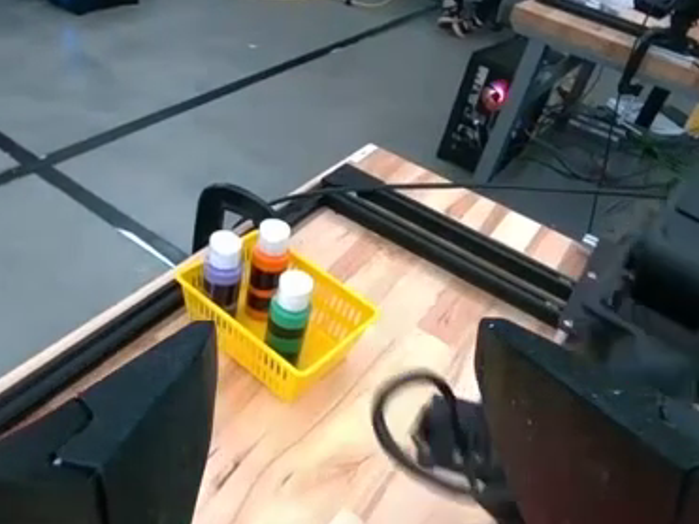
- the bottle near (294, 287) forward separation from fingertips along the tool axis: 349 millimetres
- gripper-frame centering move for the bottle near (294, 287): Left by 17 millimetres; down by 144 millimetres
